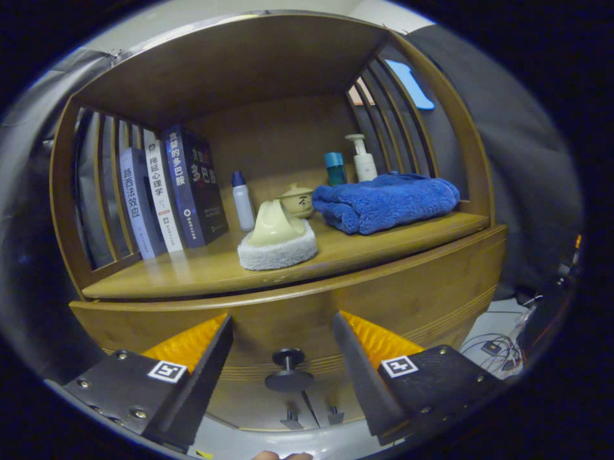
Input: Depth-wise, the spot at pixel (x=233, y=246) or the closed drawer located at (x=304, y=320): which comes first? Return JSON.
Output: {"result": "closed drawer located at (x=304, y=320)"}
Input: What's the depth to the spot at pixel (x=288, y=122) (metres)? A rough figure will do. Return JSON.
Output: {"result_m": 0.47}
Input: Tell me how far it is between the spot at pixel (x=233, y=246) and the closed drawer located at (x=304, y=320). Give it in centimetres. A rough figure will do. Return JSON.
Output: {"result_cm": 19}
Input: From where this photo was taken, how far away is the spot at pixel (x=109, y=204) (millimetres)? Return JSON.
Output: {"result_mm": 237}
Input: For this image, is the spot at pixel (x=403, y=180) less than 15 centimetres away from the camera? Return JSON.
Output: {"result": false}
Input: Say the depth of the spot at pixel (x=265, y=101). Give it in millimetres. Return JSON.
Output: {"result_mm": 449}
